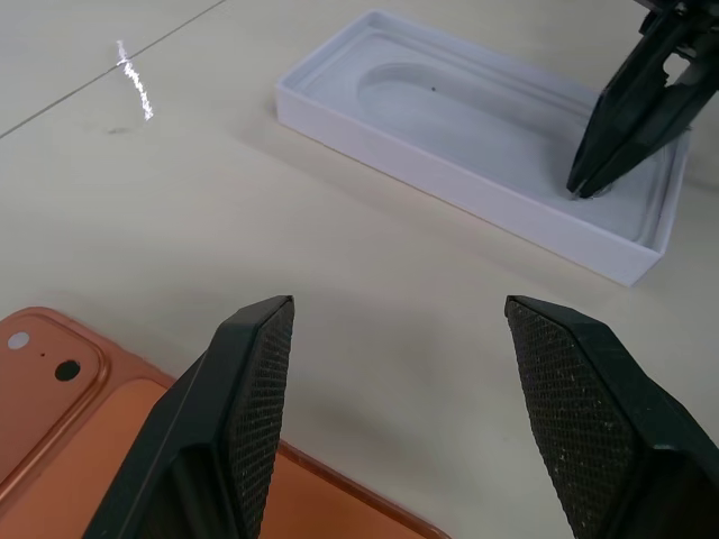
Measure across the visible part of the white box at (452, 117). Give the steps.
Actual size ~ 17.4 cm
Endpoints: (311, 54), (673, 217)
Size in the image = sqrt((673 - 311)**2 + (217 - 54)**2) = 397 px
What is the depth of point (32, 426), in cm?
11.6
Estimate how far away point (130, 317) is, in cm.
13.8
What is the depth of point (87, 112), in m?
0.197
